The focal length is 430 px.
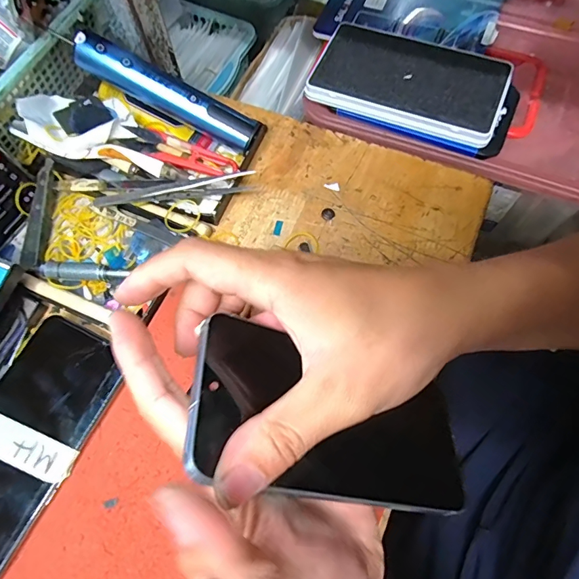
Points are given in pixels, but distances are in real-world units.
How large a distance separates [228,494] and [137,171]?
11.36 inches

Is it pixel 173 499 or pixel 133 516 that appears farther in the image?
pixel 133 516

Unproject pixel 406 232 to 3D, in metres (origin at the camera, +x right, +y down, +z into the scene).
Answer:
(0.095, -0.046, 0.349)

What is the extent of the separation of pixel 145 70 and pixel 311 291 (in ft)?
0.869

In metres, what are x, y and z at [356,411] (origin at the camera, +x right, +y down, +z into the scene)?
(0.026, 0.048, 0.171)

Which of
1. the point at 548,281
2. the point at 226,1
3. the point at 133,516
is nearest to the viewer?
the point at 548,281

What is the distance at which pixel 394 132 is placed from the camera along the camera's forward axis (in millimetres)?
417

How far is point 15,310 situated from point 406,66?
1.362ft

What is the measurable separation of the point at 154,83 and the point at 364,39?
0.227m

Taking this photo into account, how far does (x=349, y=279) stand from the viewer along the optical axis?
0.614 ft

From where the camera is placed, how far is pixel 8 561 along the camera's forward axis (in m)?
0.265

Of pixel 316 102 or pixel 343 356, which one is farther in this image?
pixel 316 102

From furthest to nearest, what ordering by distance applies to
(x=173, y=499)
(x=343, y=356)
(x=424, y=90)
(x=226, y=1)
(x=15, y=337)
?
(x=226, y=1) → (x=424, y=90) → (x=15, y=337) → (x=343, y=356) → (x=173, y=499)

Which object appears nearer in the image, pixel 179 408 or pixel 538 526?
pixel 179 408

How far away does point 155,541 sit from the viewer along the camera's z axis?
270 millimetres

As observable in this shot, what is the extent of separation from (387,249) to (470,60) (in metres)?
0.231

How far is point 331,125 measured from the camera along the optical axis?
0.436 metres

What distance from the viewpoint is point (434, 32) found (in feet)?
1.497

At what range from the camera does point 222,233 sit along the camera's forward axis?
35.7cm

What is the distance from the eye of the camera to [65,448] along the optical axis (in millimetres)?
285

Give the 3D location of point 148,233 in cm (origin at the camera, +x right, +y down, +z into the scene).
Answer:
(-11.4, -4.5, 34.6)

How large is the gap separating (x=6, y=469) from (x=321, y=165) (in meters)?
0.322

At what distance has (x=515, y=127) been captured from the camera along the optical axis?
415 mm
